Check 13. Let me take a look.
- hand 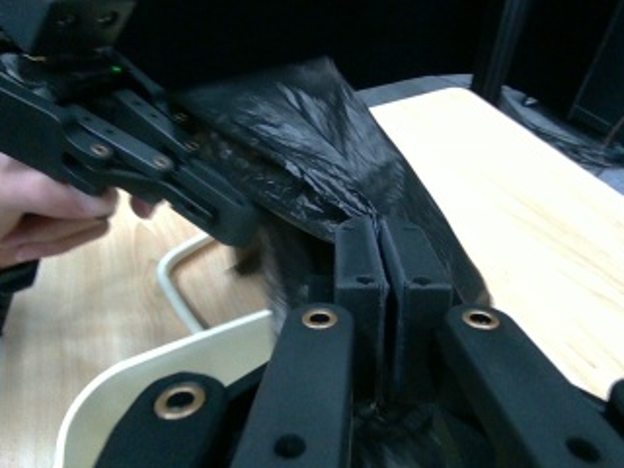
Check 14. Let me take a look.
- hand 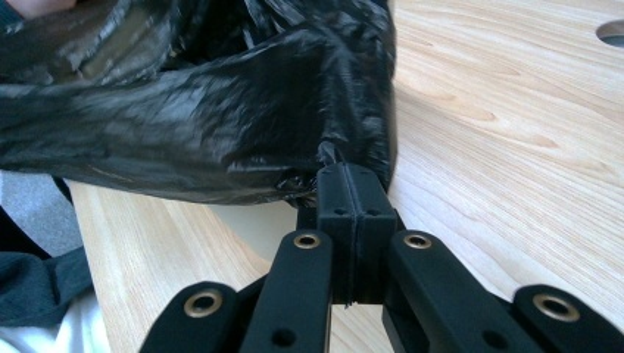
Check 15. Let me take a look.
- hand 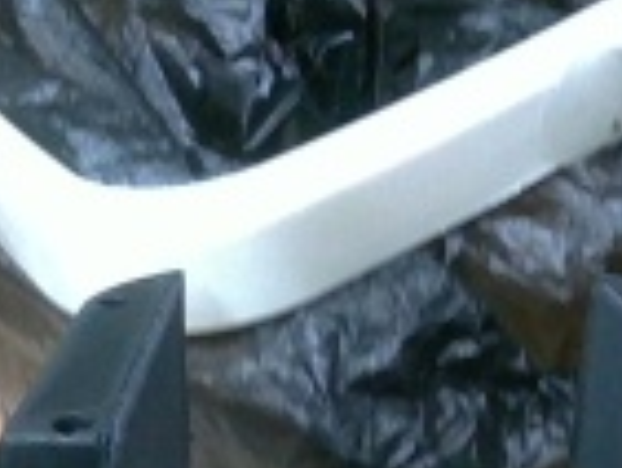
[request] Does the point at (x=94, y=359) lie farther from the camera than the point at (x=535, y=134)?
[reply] No
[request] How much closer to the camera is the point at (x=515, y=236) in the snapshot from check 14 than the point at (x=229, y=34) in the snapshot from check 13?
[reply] 107.6 centimeters
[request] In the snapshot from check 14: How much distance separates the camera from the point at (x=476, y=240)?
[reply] 21.5 centimeters
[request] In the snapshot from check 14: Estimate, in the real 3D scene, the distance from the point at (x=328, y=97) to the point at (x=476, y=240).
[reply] 14.8 centimeters
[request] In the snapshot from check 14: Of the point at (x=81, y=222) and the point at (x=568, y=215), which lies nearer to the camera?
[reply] The point at (x=568, y=215)
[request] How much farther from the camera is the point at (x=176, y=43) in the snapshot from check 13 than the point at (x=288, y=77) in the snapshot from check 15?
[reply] 103.2 centimeters
